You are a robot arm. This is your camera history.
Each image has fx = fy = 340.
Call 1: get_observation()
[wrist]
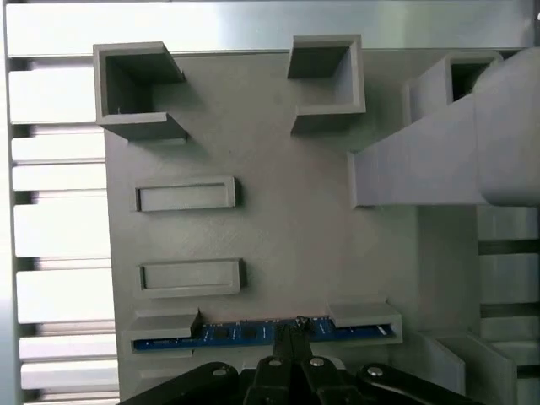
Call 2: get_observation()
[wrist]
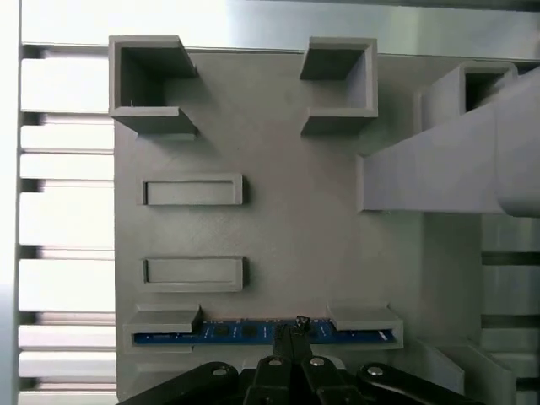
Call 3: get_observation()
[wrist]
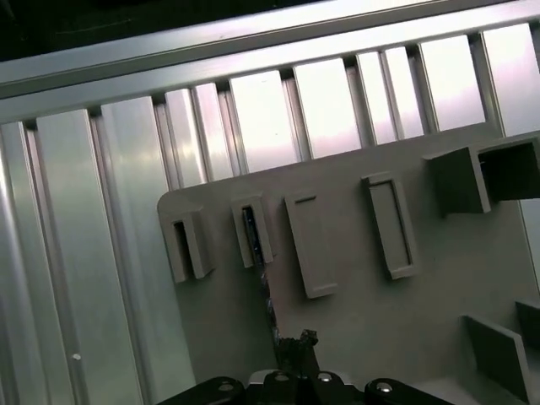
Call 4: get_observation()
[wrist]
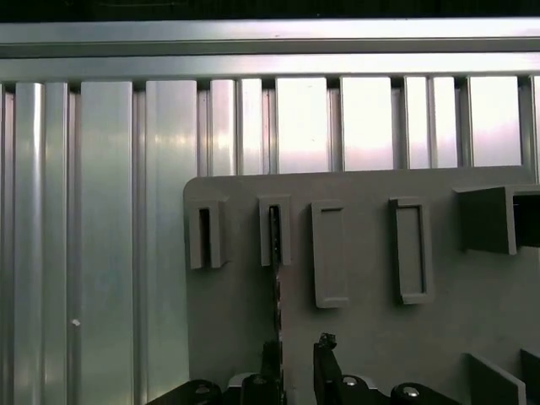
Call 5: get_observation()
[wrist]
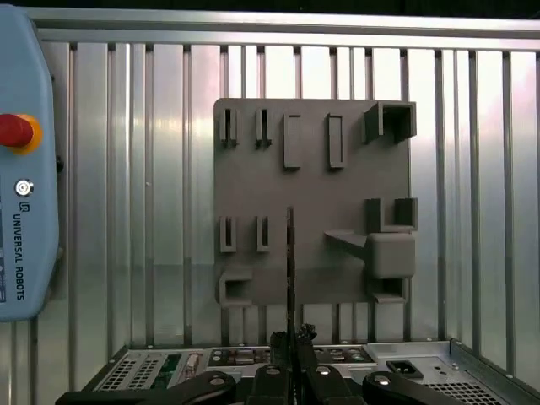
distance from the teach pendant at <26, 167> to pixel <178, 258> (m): 0.16
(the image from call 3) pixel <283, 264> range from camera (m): 0.19
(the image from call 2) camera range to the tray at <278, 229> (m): 0.19
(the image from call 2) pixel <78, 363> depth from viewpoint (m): 0.20
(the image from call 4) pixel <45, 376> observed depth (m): 0.20
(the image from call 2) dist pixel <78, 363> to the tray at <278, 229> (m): 0.15
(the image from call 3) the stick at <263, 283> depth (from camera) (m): 0.18
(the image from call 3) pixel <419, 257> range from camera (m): 0.20
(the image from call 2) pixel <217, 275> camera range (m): 0.18
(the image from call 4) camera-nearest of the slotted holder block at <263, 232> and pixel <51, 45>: slotted holder block at <263, 232>
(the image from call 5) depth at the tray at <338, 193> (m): 0.35
